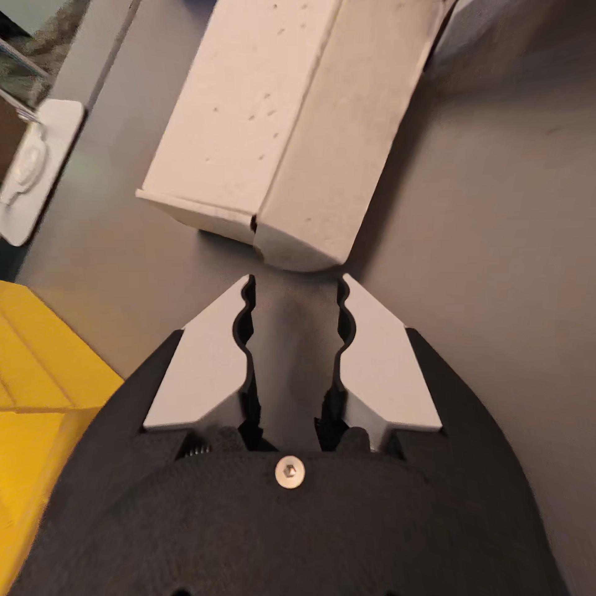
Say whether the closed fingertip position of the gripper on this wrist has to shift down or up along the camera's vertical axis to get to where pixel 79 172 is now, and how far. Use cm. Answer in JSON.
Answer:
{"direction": "up", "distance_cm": 14.8}

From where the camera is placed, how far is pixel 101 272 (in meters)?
0.26

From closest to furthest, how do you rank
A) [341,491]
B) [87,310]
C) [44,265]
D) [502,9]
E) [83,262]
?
[341,491]
[502,9]
[87,310]
[83,262]
[44,265]

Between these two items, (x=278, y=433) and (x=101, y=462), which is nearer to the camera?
(x=101, y=462)

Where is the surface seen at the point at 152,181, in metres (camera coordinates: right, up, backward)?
(-0.096, 0.077, -0.165)

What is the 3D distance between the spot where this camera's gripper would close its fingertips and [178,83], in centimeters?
27.7

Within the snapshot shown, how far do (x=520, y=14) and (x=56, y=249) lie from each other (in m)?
0.47

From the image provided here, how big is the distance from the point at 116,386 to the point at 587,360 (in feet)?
0.94

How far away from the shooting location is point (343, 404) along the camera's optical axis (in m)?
0.07

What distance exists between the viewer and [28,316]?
0.807ft

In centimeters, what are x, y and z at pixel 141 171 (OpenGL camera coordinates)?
(-16.8, 13.5, -26.8)

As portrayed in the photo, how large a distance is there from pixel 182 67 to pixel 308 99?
0.26 m

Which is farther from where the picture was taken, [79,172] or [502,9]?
[79,172]

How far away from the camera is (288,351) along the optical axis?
161mm

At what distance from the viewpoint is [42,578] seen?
0.04m

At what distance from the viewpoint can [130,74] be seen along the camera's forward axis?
0.32m

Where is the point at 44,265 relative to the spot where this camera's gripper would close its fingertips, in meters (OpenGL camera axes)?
(-0.323, 0.027, -0.166)

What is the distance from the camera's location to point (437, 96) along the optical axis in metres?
0.15

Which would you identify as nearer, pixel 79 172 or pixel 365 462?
pixel 365 462

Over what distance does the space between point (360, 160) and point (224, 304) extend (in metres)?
0.10

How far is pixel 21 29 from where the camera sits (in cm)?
305.9

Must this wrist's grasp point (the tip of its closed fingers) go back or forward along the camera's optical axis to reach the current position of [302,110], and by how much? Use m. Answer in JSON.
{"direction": "back", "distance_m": 0.038}

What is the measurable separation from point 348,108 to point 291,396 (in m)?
0.16

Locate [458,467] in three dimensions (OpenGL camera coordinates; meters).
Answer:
(0.035, -0.037, -0.054)

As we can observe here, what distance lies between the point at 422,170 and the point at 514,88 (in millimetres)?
60

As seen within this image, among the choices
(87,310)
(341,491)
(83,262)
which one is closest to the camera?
(341,491)

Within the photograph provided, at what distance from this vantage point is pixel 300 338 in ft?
0.52
